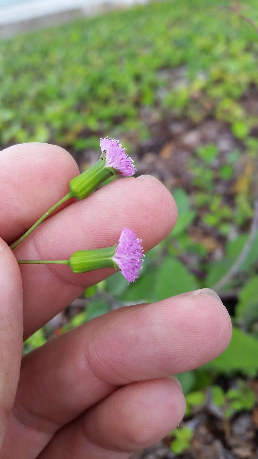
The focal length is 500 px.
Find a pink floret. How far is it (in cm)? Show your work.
Pixel: (129, 255)
Endpoints: (127, 228), (131, 282)
Apparent span = sqrt((131 - 127)^2 + (282 - 228)^2) = 54 px
True span ≈ 1.2 cm
Distance from the camera = focal length * true span / apparent span = 500 * 1.2 / 54 = 11.1 cm
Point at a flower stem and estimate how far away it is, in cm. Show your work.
Pixel: (41, 220)
Endpoints: (11, 248), (71, 192)
Apparent span = sqrt((71 - 11)^2 + (248 - 192)^2) = 82 px
True span ≈ 1.9 cm
Distance from the camera = focal length * true span / apparent span = 500 * 1.9 / 82 = 11.6 cm
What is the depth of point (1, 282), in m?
0.100
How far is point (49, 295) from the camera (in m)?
0.127
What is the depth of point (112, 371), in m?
0.125
